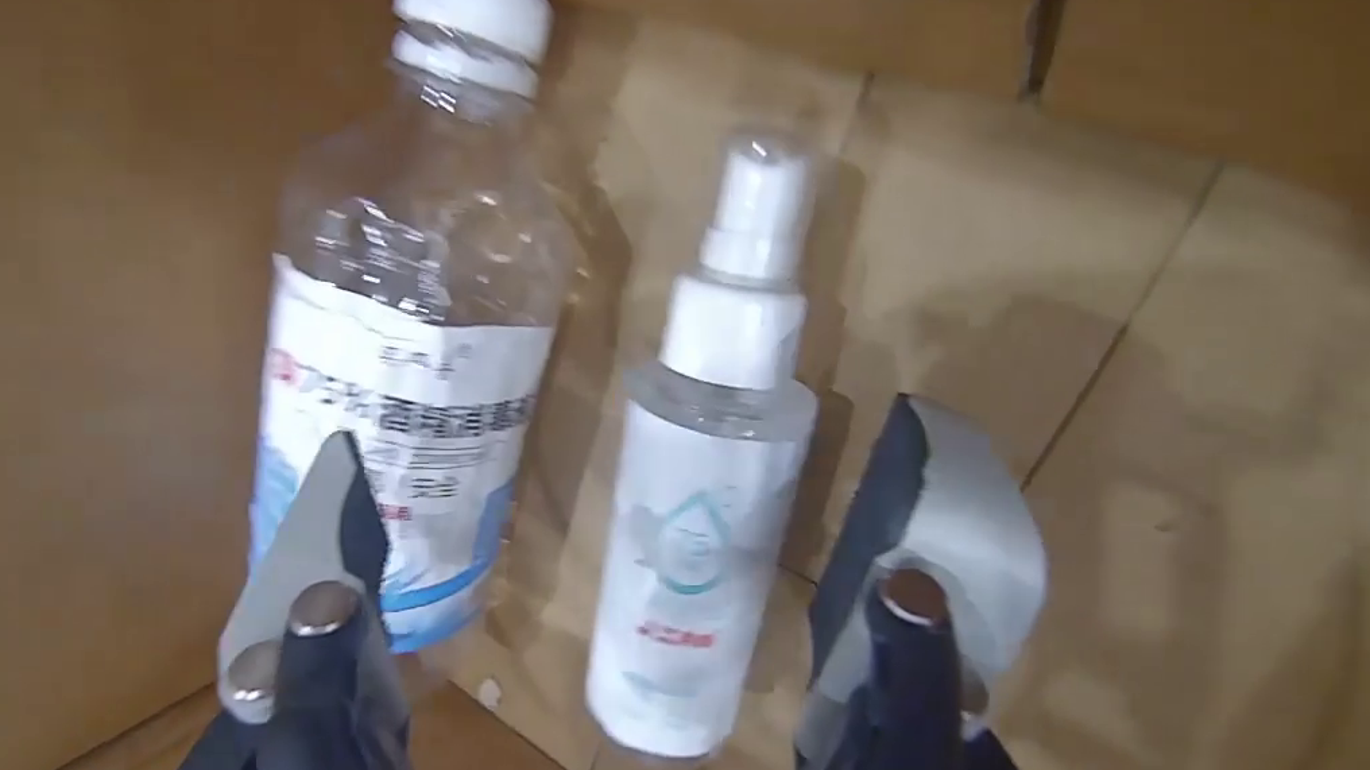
### Measure longest side of the bottle at (719,418). Use inches. Tell me briefly.
About 5.1 in.

### Ignore everything else; how wide is the bottle at (719,418)? Use inches. Tell me briefly.
It's about 1.4 in across.

